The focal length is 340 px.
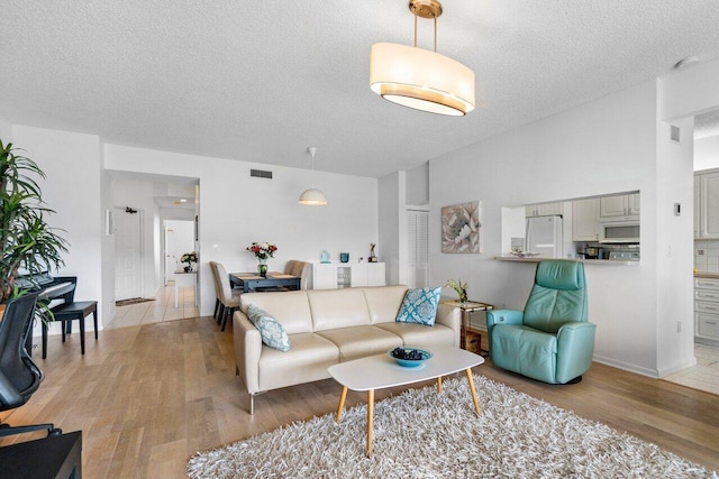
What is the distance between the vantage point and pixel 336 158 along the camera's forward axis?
237 inches

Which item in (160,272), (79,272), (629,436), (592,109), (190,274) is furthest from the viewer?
(160,272)

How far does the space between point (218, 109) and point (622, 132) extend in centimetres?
429

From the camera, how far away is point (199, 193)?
233 inches

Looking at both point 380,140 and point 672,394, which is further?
point 380,140

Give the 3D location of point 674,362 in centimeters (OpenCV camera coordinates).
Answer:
(304, 119, 325)

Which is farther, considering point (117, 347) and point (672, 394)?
point (117, 347)

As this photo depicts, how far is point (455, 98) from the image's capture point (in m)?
2.08

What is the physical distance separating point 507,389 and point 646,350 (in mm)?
1551

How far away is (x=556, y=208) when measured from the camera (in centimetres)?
548

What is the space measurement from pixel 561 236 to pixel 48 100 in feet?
22.7

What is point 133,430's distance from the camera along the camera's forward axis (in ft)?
7.33

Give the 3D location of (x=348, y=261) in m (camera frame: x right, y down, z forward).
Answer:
(-0.22, 0.47, 7.02)

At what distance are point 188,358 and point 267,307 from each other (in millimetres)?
1296

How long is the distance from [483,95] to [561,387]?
287 cm

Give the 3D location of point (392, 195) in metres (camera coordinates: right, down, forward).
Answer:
(0.70, -0.92, 7.10)

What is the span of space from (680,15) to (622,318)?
8.48 feet

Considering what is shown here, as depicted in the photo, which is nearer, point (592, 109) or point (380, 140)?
point (592, 109)

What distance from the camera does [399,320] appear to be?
3.62m

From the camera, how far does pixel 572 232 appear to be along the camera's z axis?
5.34 m

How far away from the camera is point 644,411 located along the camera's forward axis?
2.46 metres

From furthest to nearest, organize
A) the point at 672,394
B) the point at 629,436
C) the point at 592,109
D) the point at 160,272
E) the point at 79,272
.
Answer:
the point at 160,272 → the point at 79,272 → the point at 592,109 → the point at 672,394 → the point at 629,436

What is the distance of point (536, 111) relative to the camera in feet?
12.8
